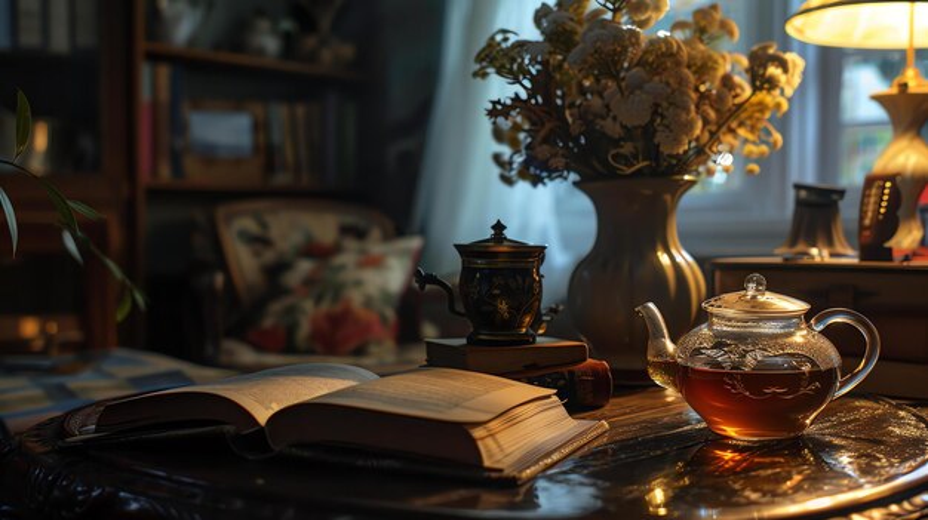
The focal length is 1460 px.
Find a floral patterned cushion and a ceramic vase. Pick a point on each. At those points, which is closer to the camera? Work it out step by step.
Floral patterned cushion: at (340, 301), depth ~ 293.3 cm
Ceramic vase: at (633, 271), depth ~ 164.4 cm
Depths: 164.4 < 293.3
Closer to the camera: ceramic vase
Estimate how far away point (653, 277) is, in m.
1.639
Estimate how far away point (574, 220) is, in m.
3.167
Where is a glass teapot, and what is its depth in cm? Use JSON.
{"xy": [756, 360], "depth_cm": 125.3}
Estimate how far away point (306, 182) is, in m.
3.584
